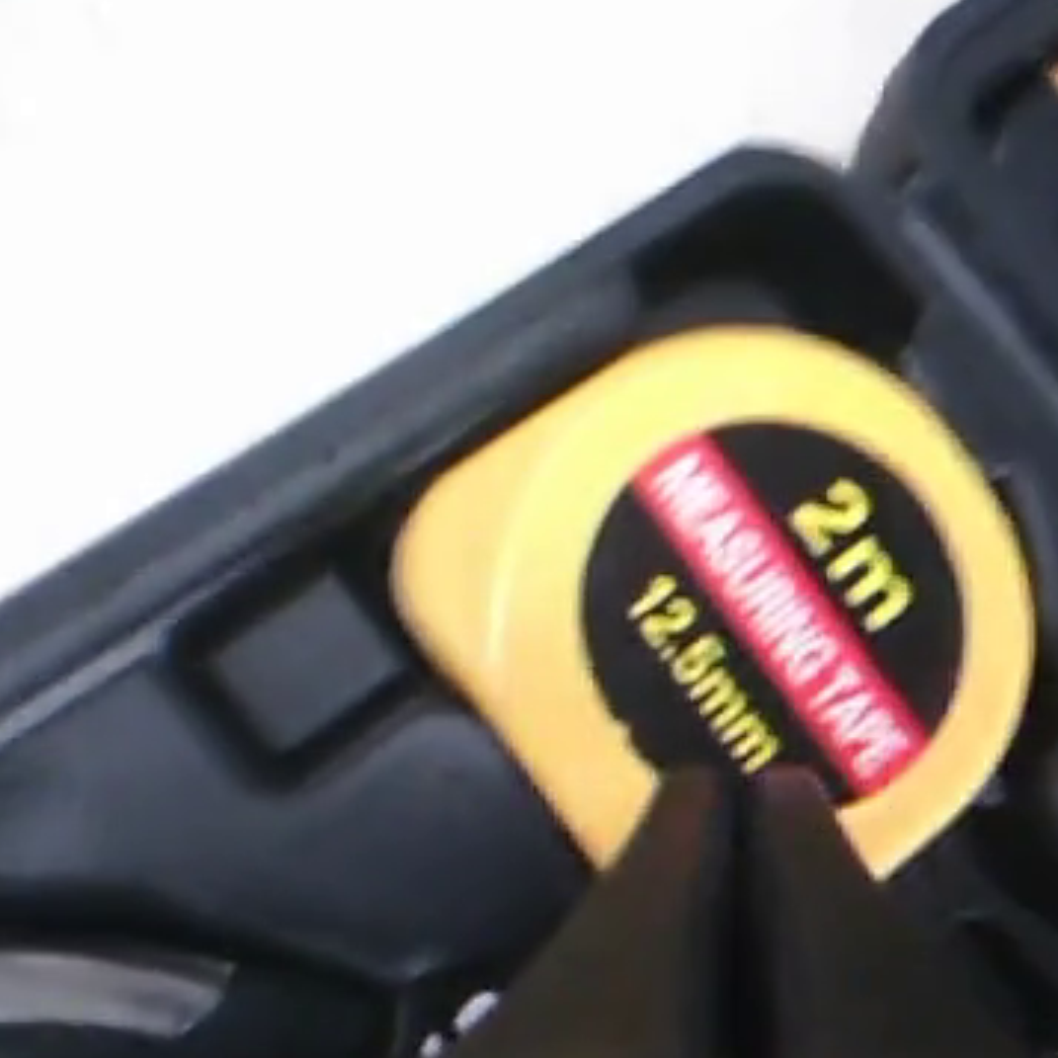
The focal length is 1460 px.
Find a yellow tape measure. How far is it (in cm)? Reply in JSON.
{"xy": [715, 588], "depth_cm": 14.0}
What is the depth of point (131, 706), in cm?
12.8
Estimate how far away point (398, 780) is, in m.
0.133
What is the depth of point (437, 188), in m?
0.186
